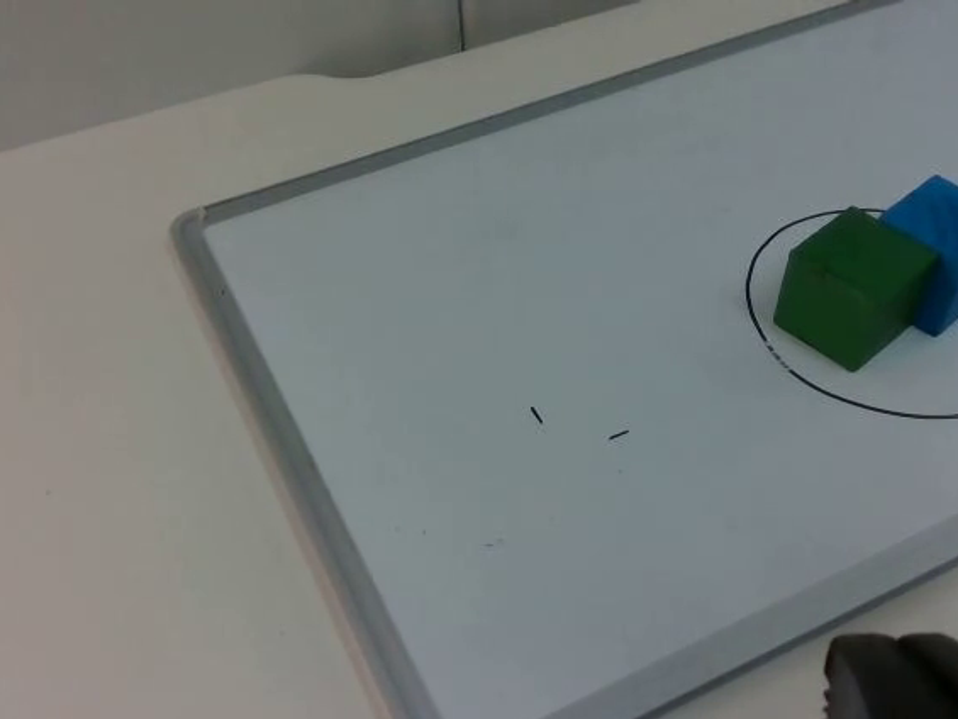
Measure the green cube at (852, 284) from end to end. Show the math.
Actual size ≈ 6.6 cm
Edge pixels: (816, 347), (887, 225)
Size in pixels = √((887 - 816)² + (347 - 225)²) = 141 px
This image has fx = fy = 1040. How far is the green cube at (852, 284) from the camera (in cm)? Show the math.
Depth = focal length × actual size / size in pixels = 1040 × 6.6 / 141 = 48.7 cm
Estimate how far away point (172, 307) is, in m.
0.570
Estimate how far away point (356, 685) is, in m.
0.417
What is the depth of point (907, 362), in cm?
51.7
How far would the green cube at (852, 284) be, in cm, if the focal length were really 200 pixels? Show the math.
Depth = focal length × actual size / size in pixels = 200 × 6.6 / 141 = 9.4 cm
